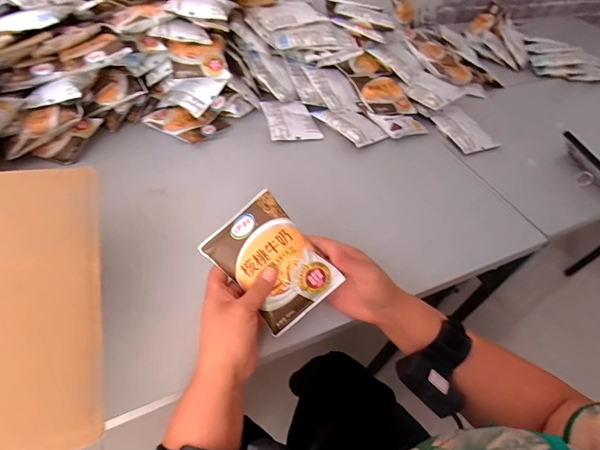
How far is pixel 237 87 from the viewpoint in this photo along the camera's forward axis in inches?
24.85

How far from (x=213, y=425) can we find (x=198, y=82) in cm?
55.0

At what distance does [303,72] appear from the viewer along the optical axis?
0.71 m

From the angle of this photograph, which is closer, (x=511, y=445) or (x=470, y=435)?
(x=511, y=445)

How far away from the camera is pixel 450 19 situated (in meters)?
1.25

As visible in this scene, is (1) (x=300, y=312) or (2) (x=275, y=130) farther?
(2) (x=275, y=130)

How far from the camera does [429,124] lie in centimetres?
71.8

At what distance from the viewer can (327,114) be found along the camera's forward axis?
671 millimetres

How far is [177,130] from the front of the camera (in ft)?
1.97

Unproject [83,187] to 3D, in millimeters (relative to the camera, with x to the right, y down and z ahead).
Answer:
(-235, -40, 373)

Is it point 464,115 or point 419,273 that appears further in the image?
point 419,273

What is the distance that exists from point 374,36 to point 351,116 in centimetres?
18.8

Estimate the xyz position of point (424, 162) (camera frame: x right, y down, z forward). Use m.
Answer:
(0.251, -0.126, 0.689)

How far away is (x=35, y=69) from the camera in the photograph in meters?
0.52

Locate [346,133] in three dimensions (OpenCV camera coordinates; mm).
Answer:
(87, -170, 639)

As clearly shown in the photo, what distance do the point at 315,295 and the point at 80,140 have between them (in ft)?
1.55

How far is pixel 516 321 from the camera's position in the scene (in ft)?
5.92

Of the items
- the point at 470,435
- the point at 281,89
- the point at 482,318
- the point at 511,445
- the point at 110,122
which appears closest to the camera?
the point at 511,445

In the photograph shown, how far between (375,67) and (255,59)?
265 millimetres

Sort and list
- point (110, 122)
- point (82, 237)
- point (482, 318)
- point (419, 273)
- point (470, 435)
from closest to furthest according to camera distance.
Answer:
point (470, 435) → point (82, 237) → point (110, 122) → point (419, 273) → point (482, 318)

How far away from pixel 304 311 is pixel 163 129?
0.43 m

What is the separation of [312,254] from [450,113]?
52.0cm

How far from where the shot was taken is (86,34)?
1.811 ft
